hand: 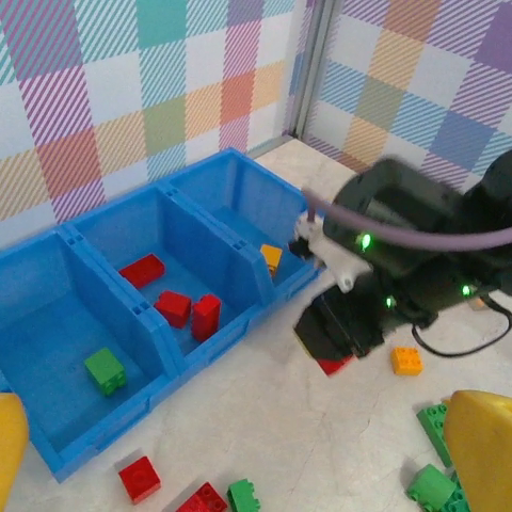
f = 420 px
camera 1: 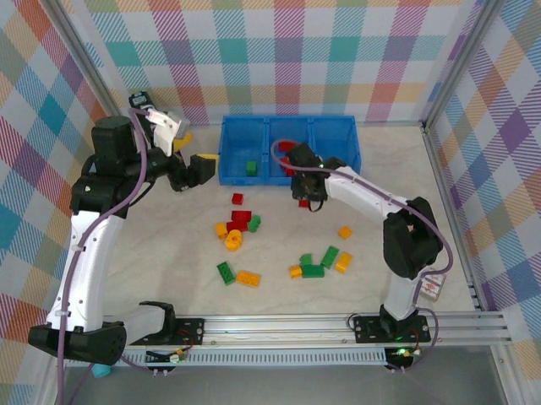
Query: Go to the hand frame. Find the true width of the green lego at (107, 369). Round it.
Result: 3 cm
